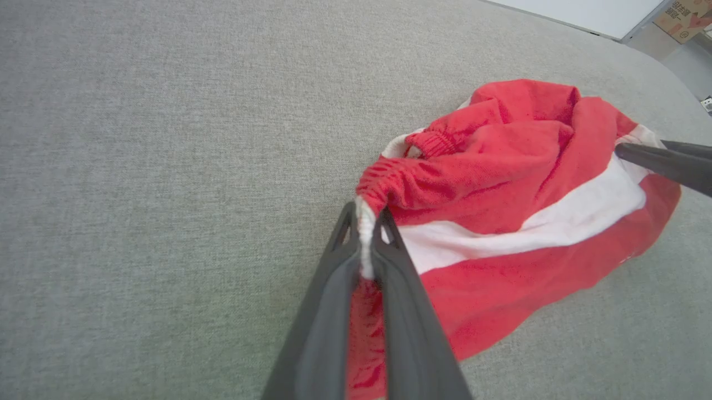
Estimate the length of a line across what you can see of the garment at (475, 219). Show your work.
Actual span ≈ 12.6 cm
Edges: (422, 129), (531, 313)
Span in the image = sqrt((531 - 422)^2 + (313 - 129)^2) = 214 px
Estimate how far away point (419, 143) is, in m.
0.157
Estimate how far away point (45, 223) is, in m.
0.124
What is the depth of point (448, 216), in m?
0.129
